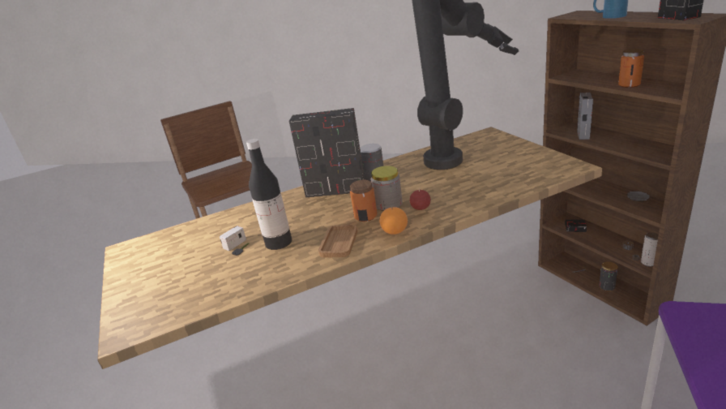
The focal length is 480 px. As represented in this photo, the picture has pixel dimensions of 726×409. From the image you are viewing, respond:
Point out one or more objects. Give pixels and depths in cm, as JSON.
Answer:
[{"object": "bottle", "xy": [267, 200], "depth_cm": 123.0}, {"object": "jar", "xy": [386, 187], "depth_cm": 136.1}, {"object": "box", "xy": [327, 151], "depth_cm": 147.6}]

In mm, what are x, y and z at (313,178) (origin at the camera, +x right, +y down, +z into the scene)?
(-159, -84, 1522)

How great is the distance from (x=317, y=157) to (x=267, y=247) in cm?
34.1

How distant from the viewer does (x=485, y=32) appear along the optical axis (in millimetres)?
1642

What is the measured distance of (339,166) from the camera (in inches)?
58.96

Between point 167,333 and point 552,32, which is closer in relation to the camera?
point 167,333

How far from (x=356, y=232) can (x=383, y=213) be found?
3.94 inches

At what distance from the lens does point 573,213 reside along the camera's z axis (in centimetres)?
235.3

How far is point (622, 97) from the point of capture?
6.310 ft

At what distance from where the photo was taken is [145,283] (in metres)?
1.241

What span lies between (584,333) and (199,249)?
159.2 centimetres

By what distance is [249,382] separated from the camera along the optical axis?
2.022 m

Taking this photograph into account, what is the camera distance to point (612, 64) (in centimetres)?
191.0

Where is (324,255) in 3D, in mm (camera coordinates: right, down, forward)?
(-99, 130, 1229)

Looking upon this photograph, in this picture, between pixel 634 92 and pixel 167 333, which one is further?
pixel 634 92

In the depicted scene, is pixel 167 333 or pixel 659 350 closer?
pixel 167 333

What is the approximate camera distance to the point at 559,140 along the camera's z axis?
7.102ft

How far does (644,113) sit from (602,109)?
0.594ft
